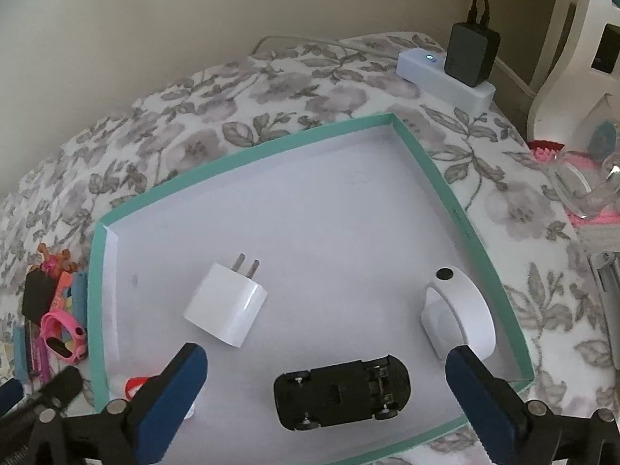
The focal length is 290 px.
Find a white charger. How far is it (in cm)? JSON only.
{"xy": [225, 303], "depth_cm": 16.5}
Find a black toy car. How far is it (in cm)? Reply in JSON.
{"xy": [343, 392], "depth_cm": 14.1}
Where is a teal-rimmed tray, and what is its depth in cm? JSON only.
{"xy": [245, 155], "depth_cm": 21.7}
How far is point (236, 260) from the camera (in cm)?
20.6
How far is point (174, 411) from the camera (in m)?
0.075
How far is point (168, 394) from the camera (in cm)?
7.4
